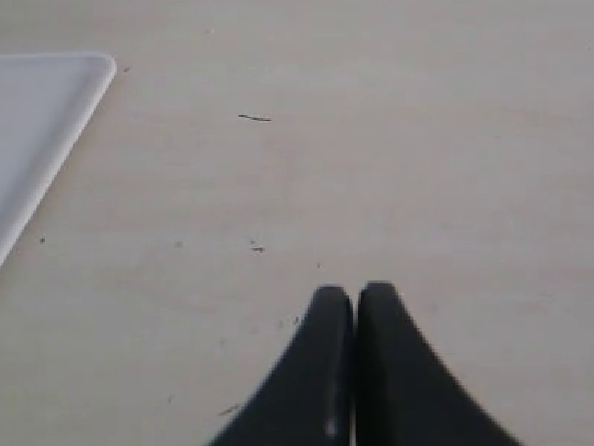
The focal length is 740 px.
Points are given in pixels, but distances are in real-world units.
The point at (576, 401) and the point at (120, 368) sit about 19.6 centimeters from each other.
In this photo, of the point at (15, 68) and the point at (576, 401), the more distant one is the point at (15, 68).
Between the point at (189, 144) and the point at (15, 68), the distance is 18.7 centimeters.
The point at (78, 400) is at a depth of 33.7 centimeters.
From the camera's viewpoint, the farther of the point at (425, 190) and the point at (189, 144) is the point at (189, 144).
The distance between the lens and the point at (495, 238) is 37.3 centimeters.
